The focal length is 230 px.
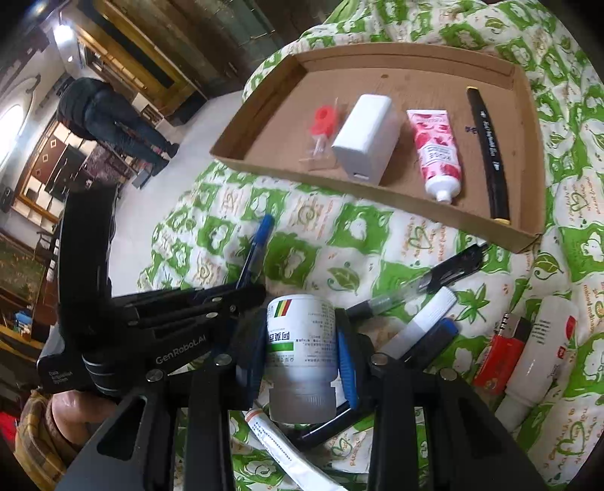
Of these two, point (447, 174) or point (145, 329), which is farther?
point (447, 174)

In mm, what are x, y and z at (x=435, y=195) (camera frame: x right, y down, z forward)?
(90, -38, 133)

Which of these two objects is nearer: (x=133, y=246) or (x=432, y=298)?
(x=432, y=298)

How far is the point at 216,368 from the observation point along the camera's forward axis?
7.0 cm

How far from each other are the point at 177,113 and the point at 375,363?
2.88 meters

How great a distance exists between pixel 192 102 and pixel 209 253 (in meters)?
2.73

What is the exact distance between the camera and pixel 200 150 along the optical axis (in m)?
1.57

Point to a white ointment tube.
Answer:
[286,453]

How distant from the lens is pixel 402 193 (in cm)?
12.4

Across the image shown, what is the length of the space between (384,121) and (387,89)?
0.361 ft

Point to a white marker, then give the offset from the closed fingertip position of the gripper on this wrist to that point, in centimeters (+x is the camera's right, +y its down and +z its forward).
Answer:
[422, 321], offset (7.2, 0.4, -0.8)

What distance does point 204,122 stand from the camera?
70.65 inches

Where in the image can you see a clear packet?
(321, 125)

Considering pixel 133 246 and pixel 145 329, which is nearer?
pixel 145 329

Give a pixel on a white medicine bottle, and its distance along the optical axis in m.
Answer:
(302, 340), 0.090 m

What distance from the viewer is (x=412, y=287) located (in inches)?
5.33

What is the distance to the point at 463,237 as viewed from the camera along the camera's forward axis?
0.13 m

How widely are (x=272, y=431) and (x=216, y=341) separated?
2.95 inches

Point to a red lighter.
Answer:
(502, 351)

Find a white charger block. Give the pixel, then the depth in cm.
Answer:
(366,136), 13.1 cm

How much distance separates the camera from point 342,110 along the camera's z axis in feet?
0.68

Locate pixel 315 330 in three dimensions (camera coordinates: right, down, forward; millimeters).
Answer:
(6, 32, 94)

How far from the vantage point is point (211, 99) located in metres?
2.03
